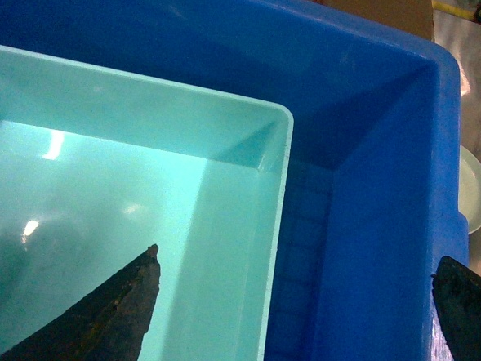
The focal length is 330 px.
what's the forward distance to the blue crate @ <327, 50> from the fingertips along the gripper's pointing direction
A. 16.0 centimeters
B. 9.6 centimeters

A. 16.0 centimeters

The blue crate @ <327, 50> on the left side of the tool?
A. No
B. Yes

A. No

